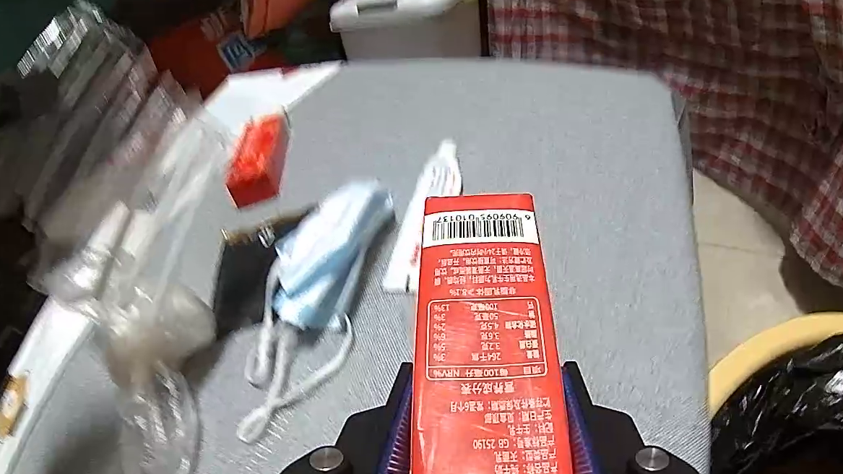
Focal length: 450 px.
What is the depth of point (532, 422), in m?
0.10
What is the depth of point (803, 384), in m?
0.18
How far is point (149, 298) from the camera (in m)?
0.17
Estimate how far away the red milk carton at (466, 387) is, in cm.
11.2
